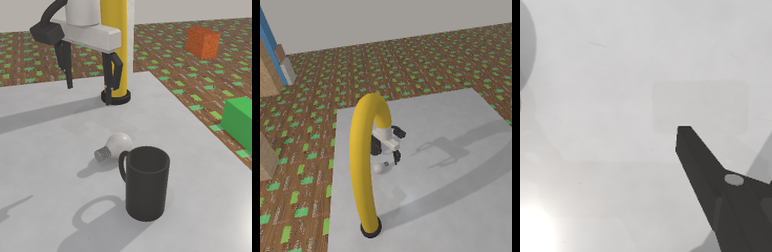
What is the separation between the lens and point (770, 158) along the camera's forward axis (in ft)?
1.03

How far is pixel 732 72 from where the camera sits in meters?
0.28

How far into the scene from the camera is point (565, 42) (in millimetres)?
248

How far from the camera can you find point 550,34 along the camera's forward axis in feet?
0.80

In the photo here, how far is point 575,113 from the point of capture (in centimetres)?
27.3
